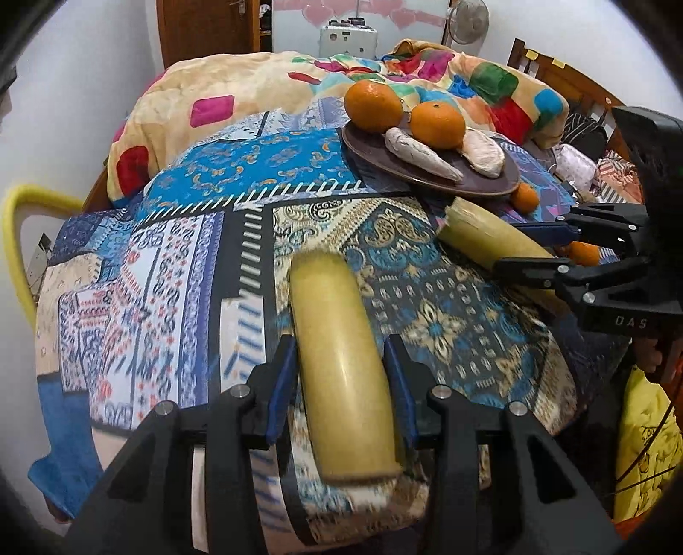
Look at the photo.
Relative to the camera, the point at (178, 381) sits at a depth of 113 mm.
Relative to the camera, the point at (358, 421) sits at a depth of 85 mm.
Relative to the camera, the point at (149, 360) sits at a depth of 116 mm.
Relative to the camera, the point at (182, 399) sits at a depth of 107 mm.
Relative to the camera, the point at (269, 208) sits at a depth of 194 mm.
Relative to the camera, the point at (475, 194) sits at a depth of 181 mm.
